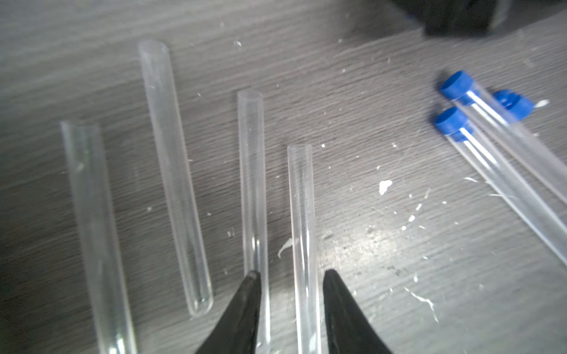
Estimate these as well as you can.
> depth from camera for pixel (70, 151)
118 mm
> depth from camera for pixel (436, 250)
138 mm
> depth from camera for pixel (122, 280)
118 mm
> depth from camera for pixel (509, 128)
144 mm
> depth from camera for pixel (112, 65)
121 mm
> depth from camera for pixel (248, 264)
125 mm
